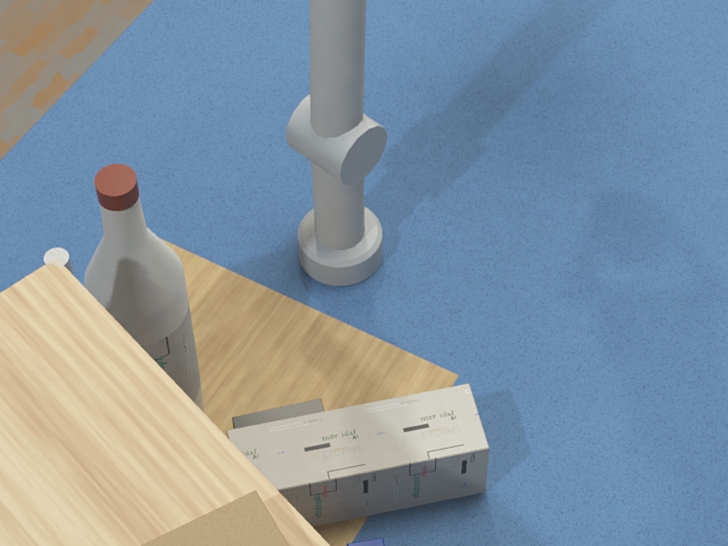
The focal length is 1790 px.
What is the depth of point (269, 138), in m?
1.691
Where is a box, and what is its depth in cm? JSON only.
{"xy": [372, 455], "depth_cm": 140.0}
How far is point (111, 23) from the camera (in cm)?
291.9
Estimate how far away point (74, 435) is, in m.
1.136
